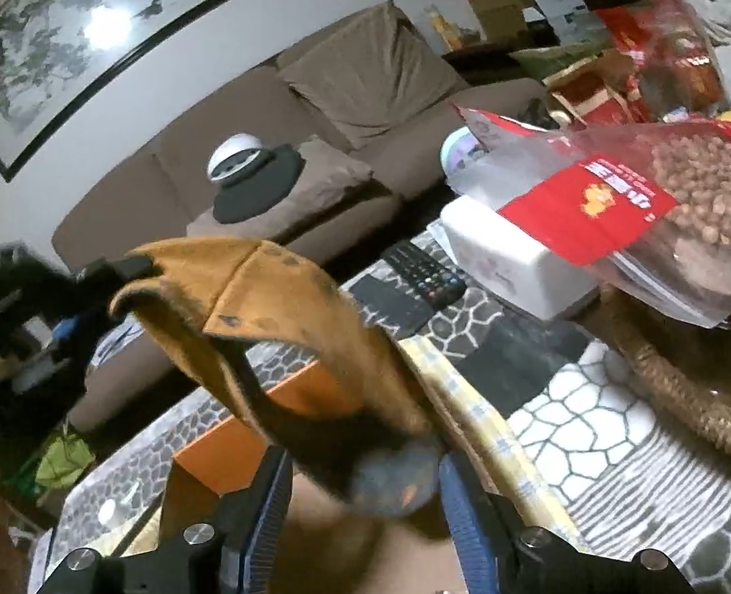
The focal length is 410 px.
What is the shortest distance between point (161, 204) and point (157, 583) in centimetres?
161.5

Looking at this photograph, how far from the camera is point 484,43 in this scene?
3.987ft

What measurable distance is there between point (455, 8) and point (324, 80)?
878 mm

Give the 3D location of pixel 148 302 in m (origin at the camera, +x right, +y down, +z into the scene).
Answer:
(-0.108, 0.000, 0.186)

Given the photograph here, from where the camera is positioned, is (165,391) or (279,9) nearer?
(165,391)

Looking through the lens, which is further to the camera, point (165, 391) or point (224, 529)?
point (165, 391)

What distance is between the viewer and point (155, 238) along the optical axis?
1.442m

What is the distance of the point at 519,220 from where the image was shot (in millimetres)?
189

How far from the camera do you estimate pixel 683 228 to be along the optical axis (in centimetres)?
16.4

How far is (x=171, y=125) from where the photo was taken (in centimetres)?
140.9

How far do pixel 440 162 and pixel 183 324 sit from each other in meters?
0.999

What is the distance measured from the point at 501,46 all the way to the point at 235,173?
0.960 meters

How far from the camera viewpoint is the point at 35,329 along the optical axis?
154.5cm

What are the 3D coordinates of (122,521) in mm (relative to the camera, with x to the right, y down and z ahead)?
(-345, 304, 442)

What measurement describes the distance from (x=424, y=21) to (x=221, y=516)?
6.669ft

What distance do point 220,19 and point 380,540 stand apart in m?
1.882

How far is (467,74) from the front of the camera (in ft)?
4.616

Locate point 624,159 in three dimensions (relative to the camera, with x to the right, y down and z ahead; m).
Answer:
(0.146, -0.083, 0.193)

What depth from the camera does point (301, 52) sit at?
4.595 feet

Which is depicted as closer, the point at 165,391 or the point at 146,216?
the point at 165,391

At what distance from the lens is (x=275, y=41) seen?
149.3 cm

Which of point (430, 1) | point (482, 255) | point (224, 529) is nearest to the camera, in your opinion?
point (224, 529)

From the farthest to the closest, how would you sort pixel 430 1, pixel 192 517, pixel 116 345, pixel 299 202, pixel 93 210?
pixel 430 1 → pixel 93 210 → pixel 116 345 → pixel 299 202 → pixel 192 517
